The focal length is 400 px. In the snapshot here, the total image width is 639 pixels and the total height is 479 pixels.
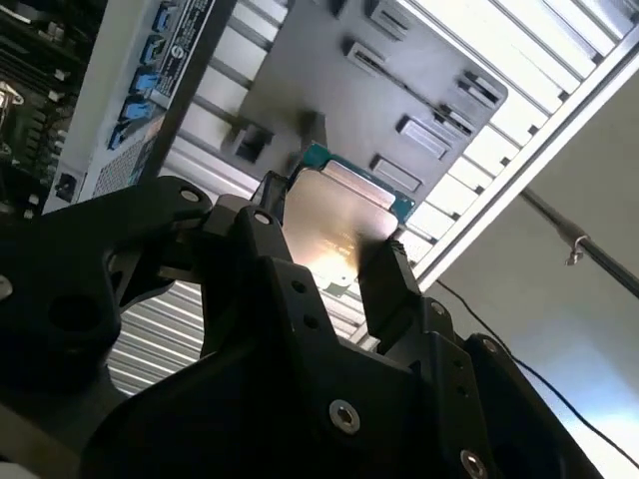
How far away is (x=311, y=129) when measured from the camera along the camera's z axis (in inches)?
14.57

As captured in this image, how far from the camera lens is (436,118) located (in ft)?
1.287

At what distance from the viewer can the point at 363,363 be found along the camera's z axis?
0.271ft

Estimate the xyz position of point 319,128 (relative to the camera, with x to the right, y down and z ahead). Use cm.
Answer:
(0.0, -9.8, 34.9)

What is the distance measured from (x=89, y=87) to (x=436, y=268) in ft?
1.352

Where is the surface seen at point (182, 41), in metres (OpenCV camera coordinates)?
(-0.119, -0.172, 0.341)

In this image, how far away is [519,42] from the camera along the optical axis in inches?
14.51

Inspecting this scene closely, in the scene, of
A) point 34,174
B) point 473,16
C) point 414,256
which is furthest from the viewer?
point 414,256

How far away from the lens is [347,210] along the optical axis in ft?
0.461

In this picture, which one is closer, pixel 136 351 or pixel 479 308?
pixel 136 351

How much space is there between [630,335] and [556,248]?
695 millimetres

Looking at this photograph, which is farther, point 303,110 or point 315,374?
point 303,110

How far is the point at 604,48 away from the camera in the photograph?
37.2 cm

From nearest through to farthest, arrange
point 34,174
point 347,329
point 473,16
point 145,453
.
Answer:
1. point 145,453
2. point 473,16
3. point 34,174
4. point 347,329

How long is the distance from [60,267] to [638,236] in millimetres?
1885

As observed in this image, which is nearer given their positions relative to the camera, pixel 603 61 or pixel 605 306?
pixel 603 61

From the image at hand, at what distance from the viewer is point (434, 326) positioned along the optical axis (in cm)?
10.8

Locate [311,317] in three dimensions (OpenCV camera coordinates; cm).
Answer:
(-0.2, 1.6, 8.0)

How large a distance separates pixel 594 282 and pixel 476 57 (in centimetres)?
159.6

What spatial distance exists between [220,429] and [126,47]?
0.708 ft

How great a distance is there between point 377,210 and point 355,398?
0.276 ft

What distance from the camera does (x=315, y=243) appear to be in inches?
5.80

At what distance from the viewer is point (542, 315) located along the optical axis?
1.676 metres
